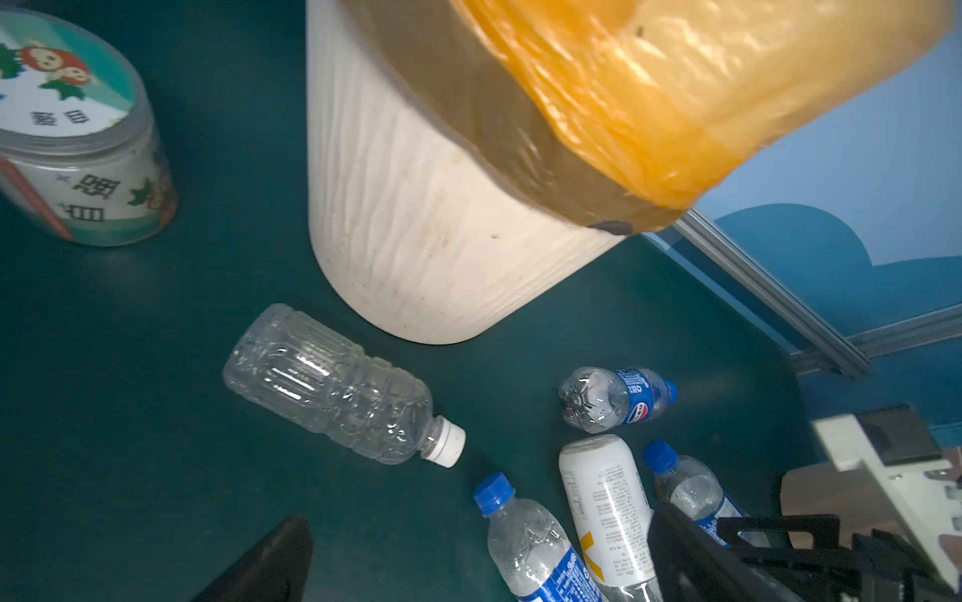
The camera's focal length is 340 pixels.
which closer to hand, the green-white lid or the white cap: white cap
